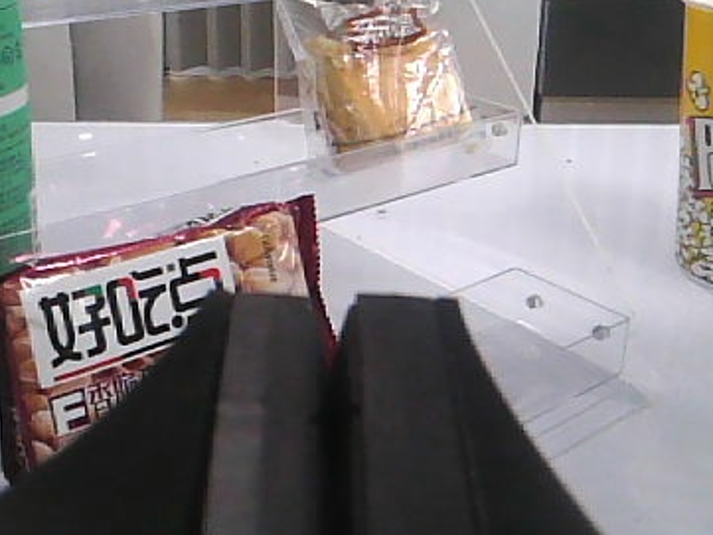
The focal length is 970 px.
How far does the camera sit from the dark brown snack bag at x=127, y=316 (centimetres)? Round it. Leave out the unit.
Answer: 35
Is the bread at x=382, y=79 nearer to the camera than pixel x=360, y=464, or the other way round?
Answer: pixel x=360, y=464
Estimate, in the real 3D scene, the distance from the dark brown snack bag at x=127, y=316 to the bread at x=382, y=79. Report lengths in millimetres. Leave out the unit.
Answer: 199
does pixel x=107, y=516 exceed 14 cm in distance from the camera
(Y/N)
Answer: N
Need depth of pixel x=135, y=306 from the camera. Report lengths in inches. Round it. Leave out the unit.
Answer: 14
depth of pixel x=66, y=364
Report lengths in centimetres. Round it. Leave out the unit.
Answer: 34
